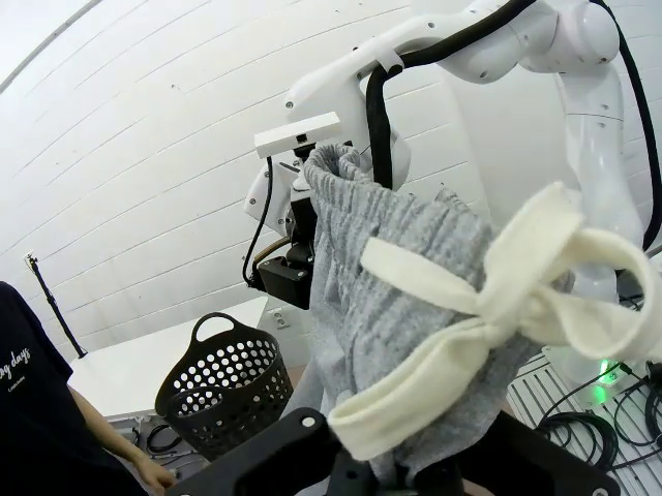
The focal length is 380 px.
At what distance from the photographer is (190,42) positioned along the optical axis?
1.406 meters

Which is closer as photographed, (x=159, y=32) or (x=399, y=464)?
(x=399, y=464)

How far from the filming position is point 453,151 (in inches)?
60.00

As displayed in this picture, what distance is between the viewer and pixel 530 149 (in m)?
1.492

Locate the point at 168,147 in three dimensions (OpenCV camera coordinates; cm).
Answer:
(-73.4, -48.1, 156.2)

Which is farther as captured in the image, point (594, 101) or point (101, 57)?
point (101, 57)

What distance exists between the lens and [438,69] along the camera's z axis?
140.3cm

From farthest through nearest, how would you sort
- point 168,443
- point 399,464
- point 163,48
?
point 168,443, point 163,48, point 399,464

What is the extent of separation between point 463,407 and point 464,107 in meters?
1.624

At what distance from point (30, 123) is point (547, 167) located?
8.759ft

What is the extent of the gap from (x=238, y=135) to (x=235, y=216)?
1.186 ft

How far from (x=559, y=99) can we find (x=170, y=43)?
5.911ft

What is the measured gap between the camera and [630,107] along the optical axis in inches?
51.70

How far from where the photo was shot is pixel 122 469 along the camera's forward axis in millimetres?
525

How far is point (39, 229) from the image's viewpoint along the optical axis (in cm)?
171.1

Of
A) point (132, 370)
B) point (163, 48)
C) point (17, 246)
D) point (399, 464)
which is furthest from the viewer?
point (17, 246)

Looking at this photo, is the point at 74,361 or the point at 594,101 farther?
the point at 74,361

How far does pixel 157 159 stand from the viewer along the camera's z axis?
158.0cm

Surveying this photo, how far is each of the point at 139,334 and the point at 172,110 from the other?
123.3 centimetres

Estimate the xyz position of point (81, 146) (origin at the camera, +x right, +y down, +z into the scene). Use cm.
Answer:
(-125.0, -53.7, 155.2)

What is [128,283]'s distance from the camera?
70.82 inches

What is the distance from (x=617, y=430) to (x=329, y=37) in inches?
65.02

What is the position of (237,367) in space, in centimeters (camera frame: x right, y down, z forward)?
(-18.0, 22.7, 70.3)
